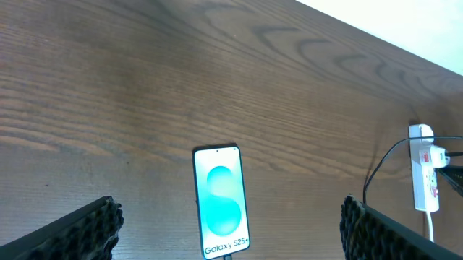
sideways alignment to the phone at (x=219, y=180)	left 2.0 centimetres
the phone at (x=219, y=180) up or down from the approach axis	down
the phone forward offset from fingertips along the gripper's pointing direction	21.1 centimetres
